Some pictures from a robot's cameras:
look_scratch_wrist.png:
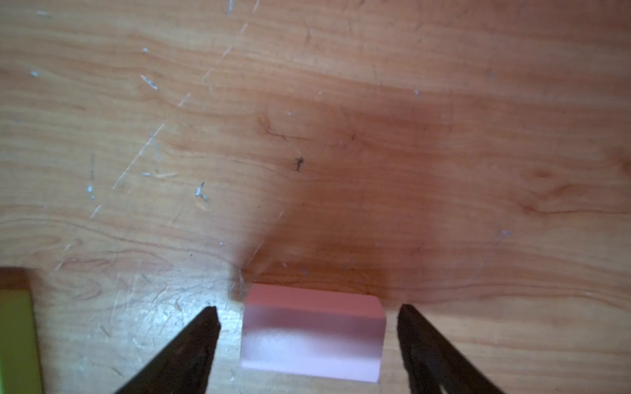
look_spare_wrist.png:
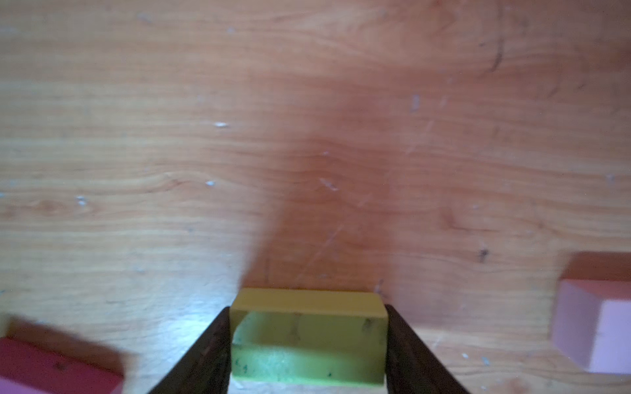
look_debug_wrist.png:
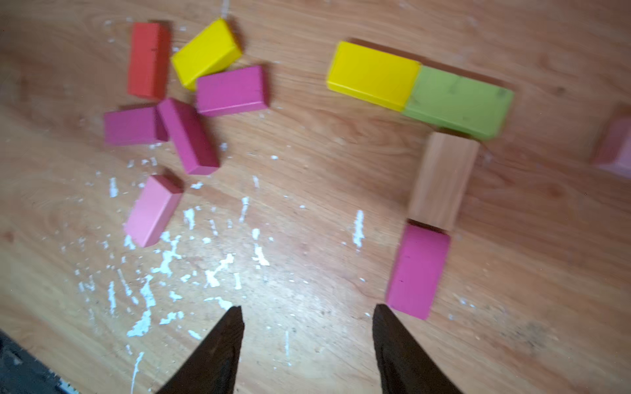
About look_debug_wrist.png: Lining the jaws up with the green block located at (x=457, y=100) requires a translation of 3.9 in to the right and 2.9 in up.
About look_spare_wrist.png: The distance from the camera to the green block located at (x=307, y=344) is 3.2 in.
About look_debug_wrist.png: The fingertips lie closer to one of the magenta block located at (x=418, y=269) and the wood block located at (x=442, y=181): the magenta block.
